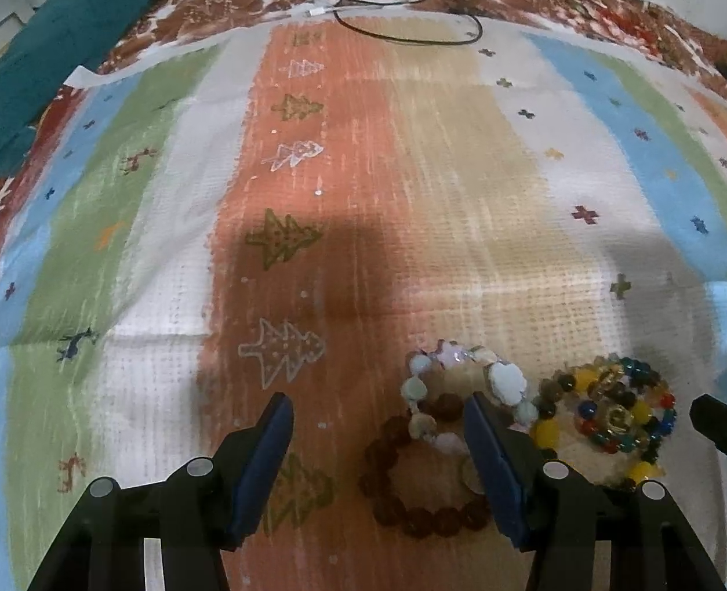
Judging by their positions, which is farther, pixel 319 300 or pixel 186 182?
pixel 186 182

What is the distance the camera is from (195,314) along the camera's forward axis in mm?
172

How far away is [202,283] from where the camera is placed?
0.592ft

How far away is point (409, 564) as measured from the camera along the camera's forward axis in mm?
117

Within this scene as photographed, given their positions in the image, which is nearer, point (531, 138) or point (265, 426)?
point (265, 426)

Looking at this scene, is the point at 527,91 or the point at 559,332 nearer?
the point at 559,332

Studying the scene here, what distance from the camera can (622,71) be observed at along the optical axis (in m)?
0.325

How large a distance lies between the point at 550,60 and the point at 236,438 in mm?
462

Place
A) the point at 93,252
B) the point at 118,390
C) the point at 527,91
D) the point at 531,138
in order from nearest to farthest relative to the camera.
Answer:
the point at 118,390 → the point at 93,252 → the point at 531,138 → the point at 527,91

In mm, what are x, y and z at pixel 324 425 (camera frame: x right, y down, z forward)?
(-17, 56, 148)

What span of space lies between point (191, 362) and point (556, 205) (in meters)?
0.232

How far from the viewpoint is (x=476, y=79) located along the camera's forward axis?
0.273 m

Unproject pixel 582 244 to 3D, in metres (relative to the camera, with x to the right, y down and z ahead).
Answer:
(0.132, -0.033, 0.186)

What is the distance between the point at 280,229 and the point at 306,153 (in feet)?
0.212

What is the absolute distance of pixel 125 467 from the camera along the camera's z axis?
134mm

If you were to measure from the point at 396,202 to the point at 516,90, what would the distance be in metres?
0.192

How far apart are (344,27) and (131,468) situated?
0.451 meters

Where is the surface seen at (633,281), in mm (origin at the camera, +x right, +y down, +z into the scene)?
(164, -11, 172)

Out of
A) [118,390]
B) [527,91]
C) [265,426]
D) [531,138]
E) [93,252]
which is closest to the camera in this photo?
[265,426]

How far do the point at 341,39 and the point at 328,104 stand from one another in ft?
0.453

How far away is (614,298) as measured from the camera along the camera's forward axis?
0.553 ft

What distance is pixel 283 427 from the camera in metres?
0.103

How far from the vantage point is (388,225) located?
19.6 cm
